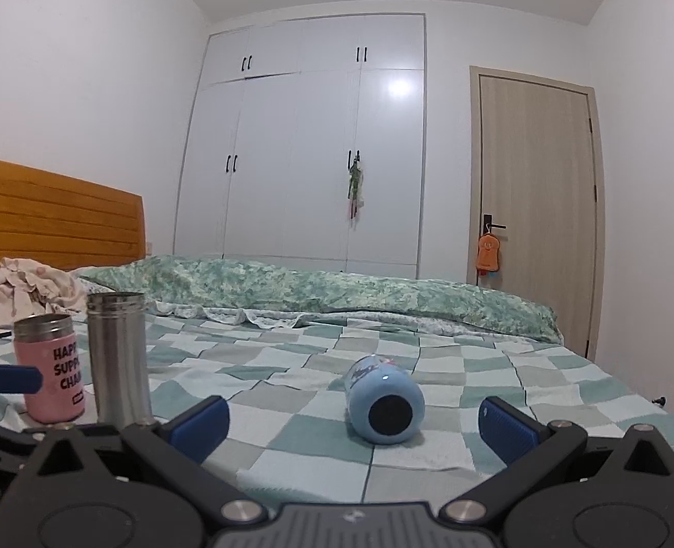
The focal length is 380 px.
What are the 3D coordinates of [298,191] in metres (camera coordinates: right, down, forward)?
(-0.255, -0.543, 2.460)

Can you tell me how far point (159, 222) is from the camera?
2474 mm

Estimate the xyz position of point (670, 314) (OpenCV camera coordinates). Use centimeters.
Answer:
(159.8, 15.4, 130.8)

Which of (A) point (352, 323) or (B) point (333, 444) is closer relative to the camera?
(B) point (333, 444)

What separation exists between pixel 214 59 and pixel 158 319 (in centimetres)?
254.7

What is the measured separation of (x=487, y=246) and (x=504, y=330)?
4.077ft

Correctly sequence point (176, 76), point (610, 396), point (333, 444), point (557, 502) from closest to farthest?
point (557, 502)
point (333, 444)
point (610, 396)
point (176, 76)

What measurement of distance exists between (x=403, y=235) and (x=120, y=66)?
208.3 cm

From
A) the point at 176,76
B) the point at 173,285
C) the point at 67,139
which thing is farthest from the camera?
the point at 176,76

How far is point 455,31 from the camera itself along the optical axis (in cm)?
226.3

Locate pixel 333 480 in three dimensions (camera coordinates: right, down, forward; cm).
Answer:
(-0.5, 17.1, 28.7)

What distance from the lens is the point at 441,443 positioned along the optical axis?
367 millimetres

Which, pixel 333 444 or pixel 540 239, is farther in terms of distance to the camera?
pixel 540 239

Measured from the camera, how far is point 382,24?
7.773ft

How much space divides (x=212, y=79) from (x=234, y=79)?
0.684 ft

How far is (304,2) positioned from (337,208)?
5.816 ft

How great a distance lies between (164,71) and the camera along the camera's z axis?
222.3 centimetres

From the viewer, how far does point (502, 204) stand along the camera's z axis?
2195mm

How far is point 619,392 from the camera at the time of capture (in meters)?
0.460

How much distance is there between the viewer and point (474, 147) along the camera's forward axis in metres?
2.234

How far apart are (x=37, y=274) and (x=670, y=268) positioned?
8.640 ft

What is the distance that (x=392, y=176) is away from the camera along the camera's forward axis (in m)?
2.337

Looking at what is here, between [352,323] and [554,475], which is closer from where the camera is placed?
[554,475]
